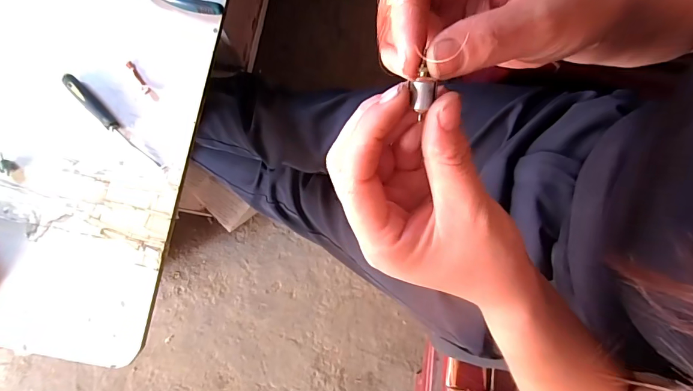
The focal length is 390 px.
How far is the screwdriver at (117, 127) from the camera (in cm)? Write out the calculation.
Edge pixels: (66, 73), (161, 168)
Actual span parallel to the image plane ≈ 15.5 cm
Span in pixels = sqrt((161 - 66)^2 + (168 - 73)^2) = 134 px
Depth = focal length * actual span / span in pixels = 390 * 15.5 / 134 = 45.1 cm
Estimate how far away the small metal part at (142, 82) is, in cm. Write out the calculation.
Edge pixels: (126, 62), (156, 101)
Actual span parallel to the image plane ≈ 5.9 cm
Span in pixels = sqrt((156 - 126)^2 + (101 - 62)^2) = 49 px
Depth = focal length * actual span / span in pixels = 390 * 5.9 / 49 = 47.0 cm
